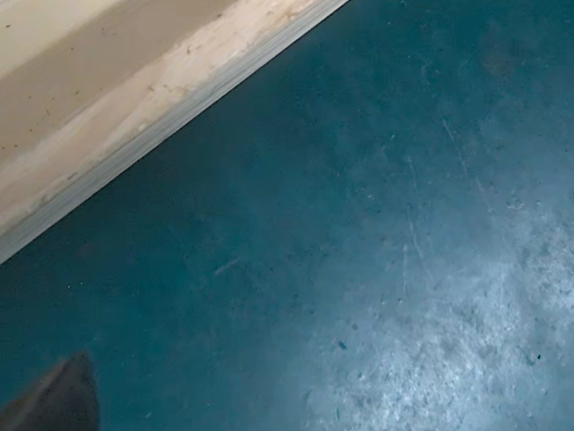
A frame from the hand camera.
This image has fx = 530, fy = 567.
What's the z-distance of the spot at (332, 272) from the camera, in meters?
~0.225 meters.
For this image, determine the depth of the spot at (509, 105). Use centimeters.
~22.9 centimeters.
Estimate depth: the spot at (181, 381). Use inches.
~8.7 inches.
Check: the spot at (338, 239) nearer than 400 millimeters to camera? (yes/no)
Yes.
